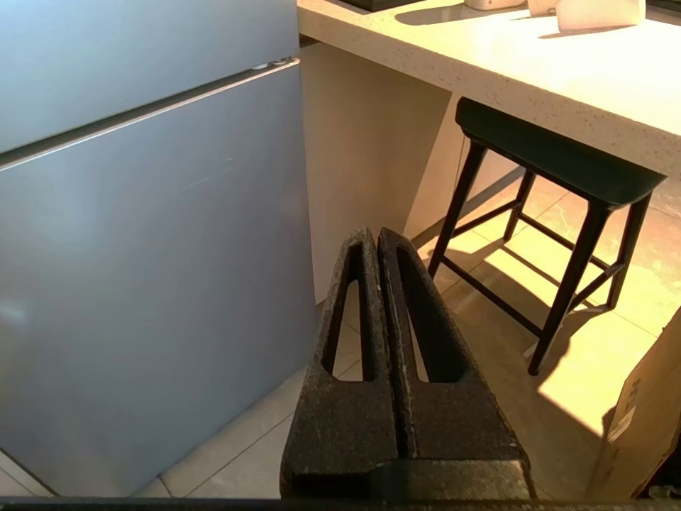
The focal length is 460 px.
Would you say the stool at (555, 170) lies more than 0.4 meters from where the camera is? True or false? True
Now find how far point (101, 225) is from the stool at (555, 170). [m] Approximately 0.799 meters
What's the spatial distance between point (235, 384) and point (219, 409), in m? Approximately 0.072 meters
